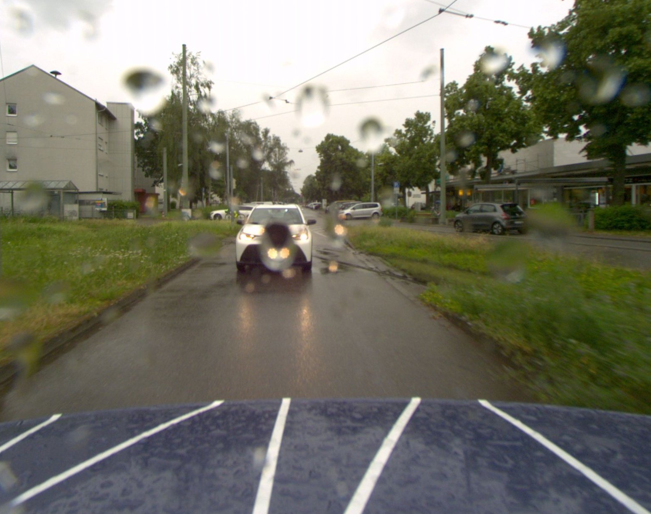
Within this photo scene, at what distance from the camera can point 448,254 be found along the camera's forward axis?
404 inches

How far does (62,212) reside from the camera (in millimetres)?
24368

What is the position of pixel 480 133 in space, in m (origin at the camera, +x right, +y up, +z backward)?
(10.67, 8.69, -27.15)

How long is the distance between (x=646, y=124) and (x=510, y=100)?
44.9 ft

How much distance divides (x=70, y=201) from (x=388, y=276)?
29326 mm

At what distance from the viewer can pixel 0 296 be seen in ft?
14.0

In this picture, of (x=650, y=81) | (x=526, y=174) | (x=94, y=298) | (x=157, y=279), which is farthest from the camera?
(x=526, y=174)

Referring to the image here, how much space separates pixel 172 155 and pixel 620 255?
110 feet

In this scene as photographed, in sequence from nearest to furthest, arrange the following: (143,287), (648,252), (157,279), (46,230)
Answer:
(143,287)
(157,279)
(648,252)
(46,230)

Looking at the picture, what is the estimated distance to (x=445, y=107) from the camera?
2519 centimetres

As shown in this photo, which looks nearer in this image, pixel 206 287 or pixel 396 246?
pixel 206 287

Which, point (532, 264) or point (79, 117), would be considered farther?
point (79, 117)

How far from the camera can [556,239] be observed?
56.1 ft

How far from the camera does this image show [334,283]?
26.5ft

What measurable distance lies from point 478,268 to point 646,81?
1251cm

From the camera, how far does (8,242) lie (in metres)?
13.4

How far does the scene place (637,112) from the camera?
15.6 m

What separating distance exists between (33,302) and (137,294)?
1871 millimetres

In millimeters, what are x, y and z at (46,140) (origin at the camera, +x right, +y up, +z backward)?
(-27150, 11107, -33458)

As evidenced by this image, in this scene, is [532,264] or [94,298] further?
[532,264]

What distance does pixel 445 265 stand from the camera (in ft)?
31.5

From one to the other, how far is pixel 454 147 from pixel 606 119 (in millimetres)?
11278

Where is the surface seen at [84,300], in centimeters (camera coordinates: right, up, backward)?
(-351, -63, -535)
